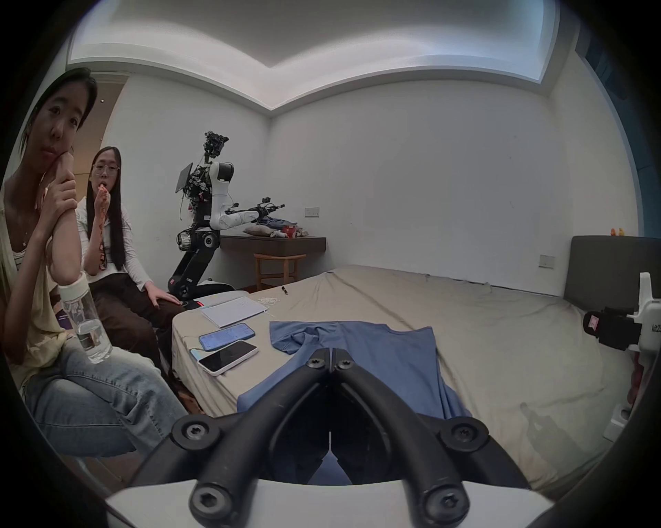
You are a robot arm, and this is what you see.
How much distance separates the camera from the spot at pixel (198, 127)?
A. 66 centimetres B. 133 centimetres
B. 133 centimetres
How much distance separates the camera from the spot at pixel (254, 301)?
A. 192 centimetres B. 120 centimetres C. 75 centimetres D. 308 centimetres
C. 75 centimetres
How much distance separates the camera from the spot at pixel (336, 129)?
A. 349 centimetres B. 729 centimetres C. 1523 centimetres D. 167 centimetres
D. 167 centimetres
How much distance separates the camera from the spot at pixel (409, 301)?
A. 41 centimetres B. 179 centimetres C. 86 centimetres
C. 86 centimetres
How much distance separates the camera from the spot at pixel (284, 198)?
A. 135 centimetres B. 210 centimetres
B. 210 centimetres
